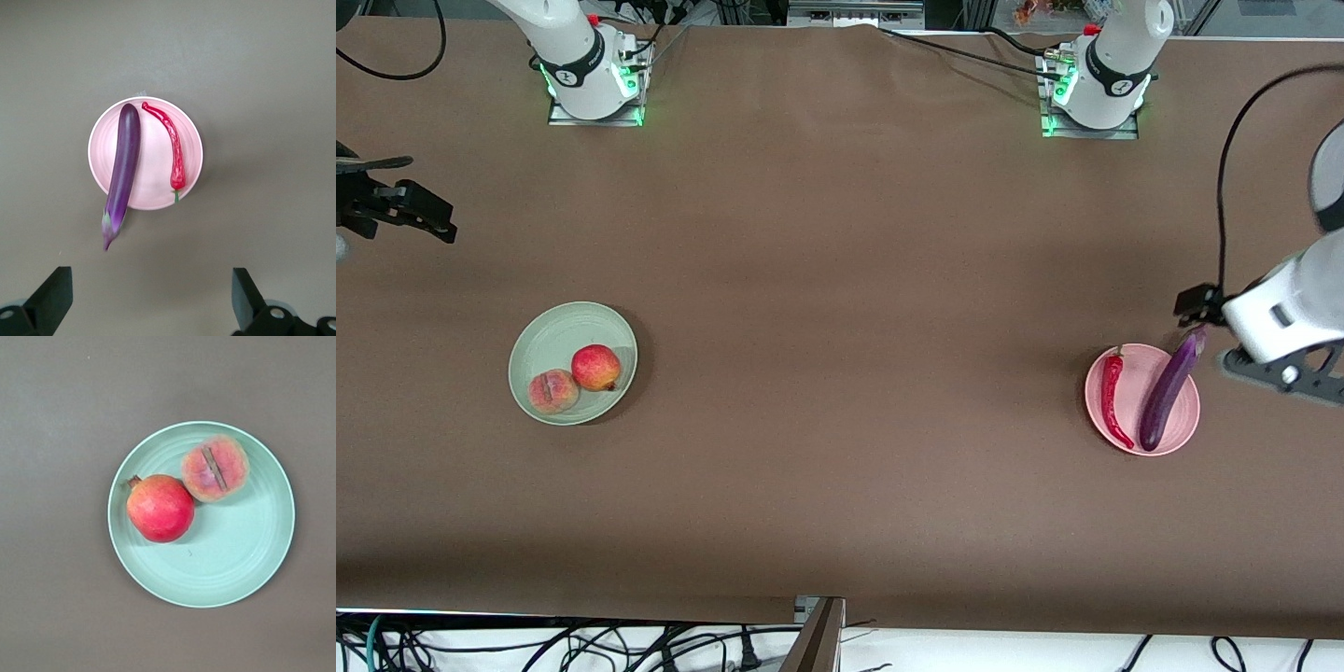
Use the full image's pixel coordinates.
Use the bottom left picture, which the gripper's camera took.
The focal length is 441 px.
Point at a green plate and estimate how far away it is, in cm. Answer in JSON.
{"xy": [229, 559], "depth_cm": 56.2}
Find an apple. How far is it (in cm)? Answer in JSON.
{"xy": [159, 507], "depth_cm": 48.0}
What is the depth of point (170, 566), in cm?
56.4
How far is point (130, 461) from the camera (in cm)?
52.2
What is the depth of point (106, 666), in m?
0.592
